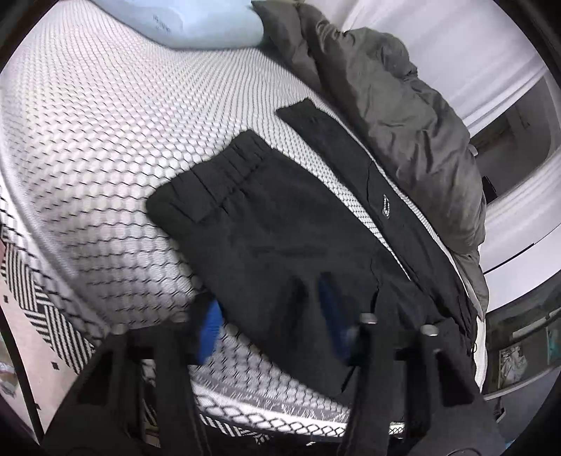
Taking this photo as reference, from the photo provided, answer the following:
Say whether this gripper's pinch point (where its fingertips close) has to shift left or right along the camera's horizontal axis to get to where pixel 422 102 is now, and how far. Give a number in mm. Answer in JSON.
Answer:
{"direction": "right", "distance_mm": 490}

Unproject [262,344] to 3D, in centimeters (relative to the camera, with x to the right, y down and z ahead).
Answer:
(-1.0, 8.7, 14.0)

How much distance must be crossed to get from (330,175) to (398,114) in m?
0.370

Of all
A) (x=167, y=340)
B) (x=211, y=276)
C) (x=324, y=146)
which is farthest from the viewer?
(x=324, y=146)

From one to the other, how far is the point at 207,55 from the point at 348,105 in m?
0.358

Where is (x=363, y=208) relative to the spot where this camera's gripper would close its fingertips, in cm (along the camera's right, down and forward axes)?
(14.6, -6.2, 20.9)

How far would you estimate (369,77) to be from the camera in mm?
441

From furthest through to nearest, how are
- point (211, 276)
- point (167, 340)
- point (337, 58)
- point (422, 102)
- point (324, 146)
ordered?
point (422, 102), point (337, 58), point (324, 146), point (211, 276), point (167, 340)

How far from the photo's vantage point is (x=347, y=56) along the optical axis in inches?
16.23

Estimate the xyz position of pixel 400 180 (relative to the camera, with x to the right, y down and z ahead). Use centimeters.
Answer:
(33.9, -12.2, 51.2)

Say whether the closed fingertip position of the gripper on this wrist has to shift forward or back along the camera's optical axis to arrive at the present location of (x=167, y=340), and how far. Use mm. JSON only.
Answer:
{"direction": "back", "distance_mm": 71}

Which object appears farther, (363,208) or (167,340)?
(363,208)

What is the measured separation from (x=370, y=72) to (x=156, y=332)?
666mm

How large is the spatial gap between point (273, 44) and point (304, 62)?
12.8cm

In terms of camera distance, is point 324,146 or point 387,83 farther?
point 387,83

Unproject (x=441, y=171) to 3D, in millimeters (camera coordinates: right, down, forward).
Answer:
(466, -149, 463)

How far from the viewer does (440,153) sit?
1.514 ft

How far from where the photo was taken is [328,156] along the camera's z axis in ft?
1.075

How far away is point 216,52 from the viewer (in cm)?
31.5

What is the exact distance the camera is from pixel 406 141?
1.548 feet

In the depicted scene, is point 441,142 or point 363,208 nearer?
point 363,208

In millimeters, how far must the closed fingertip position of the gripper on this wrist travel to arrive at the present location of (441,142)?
656

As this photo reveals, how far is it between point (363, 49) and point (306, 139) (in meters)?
0.432

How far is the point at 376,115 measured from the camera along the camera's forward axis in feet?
1.507

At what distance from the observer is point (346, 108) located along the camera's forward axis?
0.478 meters

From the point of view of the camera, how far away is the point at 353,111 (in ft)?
1.547

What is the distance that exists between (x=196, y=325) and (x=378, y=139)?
567 millimetres
